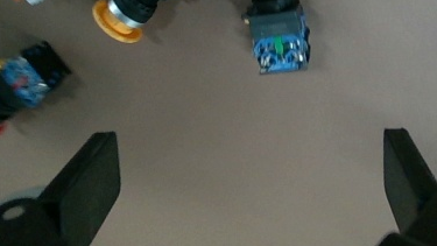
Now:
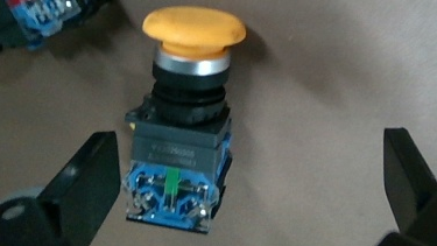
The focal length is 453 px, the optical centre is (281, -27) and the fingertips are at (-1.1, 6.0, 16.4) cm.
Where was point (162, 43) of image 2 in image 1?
out of view
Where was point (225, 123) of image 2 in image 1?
[298, 6]
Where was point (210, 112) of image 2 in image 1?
[287, 0]
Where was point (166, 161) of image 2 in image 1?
[272, 34]
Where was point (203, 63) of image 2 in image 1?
out of view
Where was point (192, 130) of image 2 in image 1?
[281, 12]
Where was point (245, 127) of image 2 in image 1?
[311, 9]
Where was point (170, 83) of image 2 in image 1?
out of view
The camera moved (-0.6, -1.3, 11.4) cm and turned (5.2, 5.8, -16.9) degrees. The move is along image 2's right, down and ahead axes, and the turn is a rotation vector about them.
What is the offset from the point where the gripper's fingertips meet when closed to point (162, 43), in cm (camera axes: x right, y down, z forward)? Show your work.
Same point in image 1: out of view, so can't triangulate
Depth ≈ 16.7 cm
Right of the camera = (x - centre x) · depth / focal length = (162 - 281) · 16.7 / 453 = -4.4 cm
Down from the camera = (y - centre y) · depth / focal length = (43 - (-27)) · 16.7 / 453 = 2.6 cm
From the fingertips = (right, down, depth) - fingertips = (-4.4, 2.6, 16.7) - (-1.1, 6.0, 16.4) = (-3.3, -3.4, 0.3) cm
Would the fingertips close on that exact spot? no
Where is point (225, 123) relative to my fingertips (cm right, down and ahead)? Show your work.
Same point in image 1: (298, 6)
Lens distortion: small
With the camera's turn undone = (298, 6) rotated by (-5.2, -5.8, 16.9) degrees = (236, 44)
Parallax in y = 44 - 123 = -79 px
Pixels from centre = 44 - (-27) = 71 px
Depth = (focal length · move down - pixels from centre · move ahead) / parallax = (453 · (-1.3) - 71 · 11.4) / (-79) = (-588.9 - 809.4) / (-79) = -1398.3 / (-79) = 17.7 cm
Right of the camera = (x - centre x) · depth / focal length = (225 - 281) · 17.7 / 453 = -2.2 cm
Down from the camera = (y - centre y) · depth / focal length = (123 - (-27)) · 17.7 / 453 = 5.9 cm
From the fingertips = (right, down, depth) - fingertips = (-2.2, 5.9, 17.7) - (-1.1, 6.0, 16.4) = (-1.1, -0.1, 1.3) cm
Would the fingertips close on that exact spot? maybe
